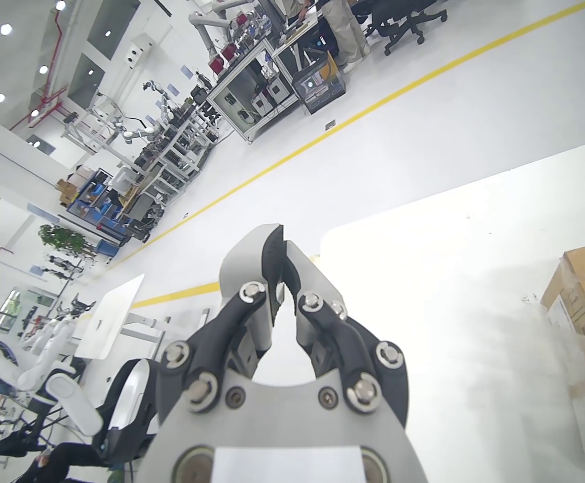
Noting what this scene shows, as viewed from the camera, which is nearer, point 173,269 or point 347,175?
point 347,175

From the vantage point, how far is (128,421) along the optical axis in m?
1.365

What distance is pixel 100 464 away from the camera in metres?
1.258

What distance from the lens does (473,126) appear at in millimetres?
1202

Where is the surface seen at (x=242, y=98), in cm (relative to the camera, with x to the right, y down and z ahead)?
(-59.8, -205.2, 304.8)

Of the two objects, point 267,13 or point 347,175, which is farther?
point 267,13

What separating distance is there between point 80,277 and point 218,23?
6.299 metres

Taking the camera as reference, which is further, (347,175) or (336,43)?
(336,43)

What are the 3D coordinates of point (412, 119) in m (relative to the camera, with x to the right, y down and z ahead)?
(0.921, -0.895, 1.532)

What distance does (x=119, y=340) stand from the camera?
2.745 m

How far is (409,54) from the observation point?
1923 mm

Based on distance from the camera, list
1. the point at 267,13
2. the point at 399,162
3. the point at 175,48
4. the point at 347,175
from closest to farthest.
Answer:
the point at 399,162
the point at 347,175
the point at 267,13
the point at 175,48

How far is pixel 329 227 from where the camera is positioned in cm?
153.0

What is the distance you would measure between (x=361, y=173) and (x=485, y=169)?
71.9 centimetres

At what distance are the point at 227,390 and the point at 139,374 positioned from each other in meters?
2.082

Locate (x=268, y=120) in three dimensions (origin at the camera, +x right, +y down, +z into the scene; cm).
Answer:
(-24.0, -173.4, 307.9)

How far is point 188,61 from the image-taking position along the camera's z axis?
4.675 metres

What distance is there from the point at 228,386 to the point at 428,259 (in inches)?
20.21

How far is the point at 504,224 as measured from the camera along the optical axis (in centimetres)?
39.9

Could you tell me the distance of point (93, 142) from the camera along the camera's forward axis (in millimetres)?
4291

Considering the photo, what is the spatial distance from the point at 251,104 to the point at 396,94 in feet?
6.898

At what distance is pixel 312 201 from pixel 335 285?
51.26 inches

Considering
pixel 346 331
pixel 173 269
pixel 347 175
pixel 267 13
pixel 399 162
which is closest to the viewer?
pixel 346 331
